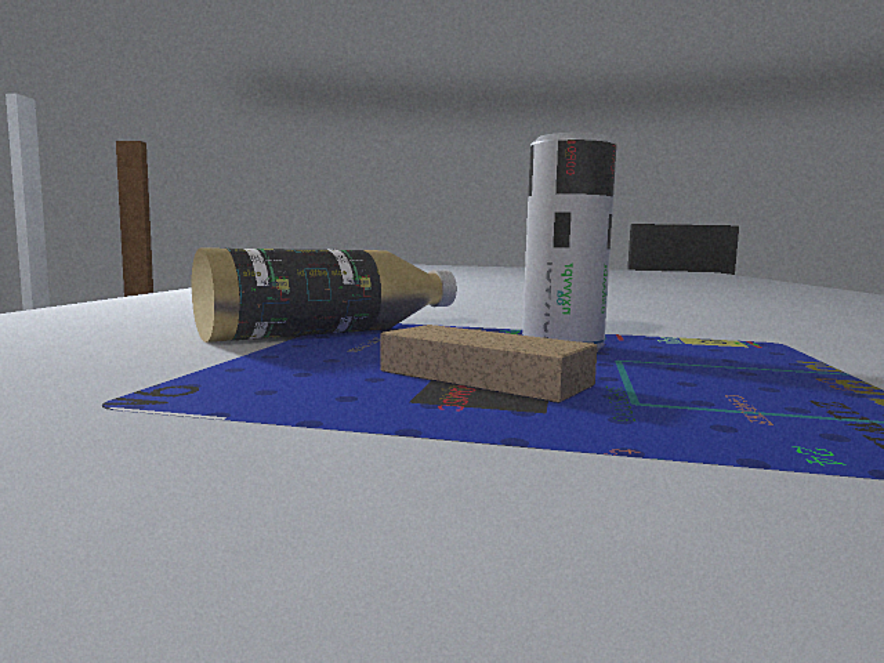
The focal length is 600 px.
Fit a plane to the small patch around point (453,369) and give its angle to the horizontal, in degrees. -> 90
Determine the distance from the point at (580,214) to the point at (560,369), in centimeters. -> 13.7
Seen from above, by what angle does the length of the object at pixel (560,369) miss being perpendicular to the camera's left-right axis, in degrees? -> 56
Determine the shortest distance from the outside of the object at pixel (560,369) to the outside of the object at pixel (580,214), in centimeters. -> 6.2
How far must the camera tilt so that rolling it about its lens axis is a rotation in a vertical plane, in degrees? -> 8
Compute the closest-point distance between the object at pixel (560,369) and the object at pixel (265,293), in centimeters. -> 9.0
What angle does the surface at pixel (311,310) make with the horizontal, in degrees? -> 72
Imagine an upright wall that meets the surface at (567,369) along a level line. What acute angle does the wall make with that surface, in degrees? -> 0
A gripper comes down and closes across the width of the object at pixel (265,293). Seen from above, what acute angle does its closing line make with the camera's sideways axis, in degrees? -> 55
